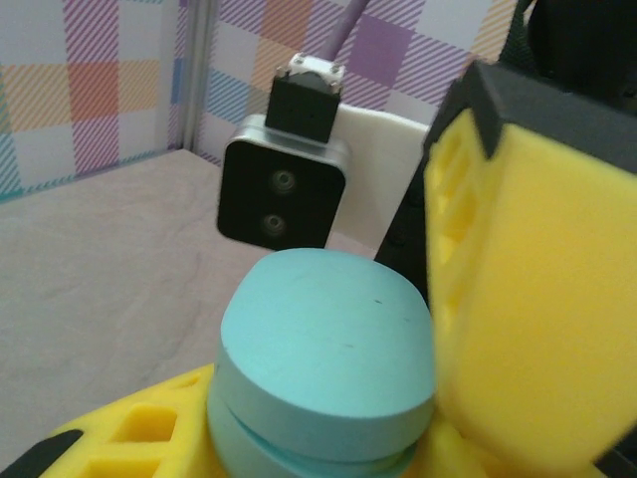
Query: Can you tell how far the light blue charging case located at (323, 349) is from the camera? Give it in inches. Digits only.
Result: 2.5
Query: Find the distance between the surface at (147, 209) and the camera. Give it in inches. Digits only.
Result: 23.9
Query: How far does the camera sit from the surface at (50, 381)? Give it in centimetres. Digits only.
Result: 35.3
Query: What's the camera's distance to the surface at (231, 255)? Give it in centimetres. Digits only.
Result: 57.4
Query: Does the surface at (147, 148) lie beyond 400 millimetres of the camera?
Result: Yes.
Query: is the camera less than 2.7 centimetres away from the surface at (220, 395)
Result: No.
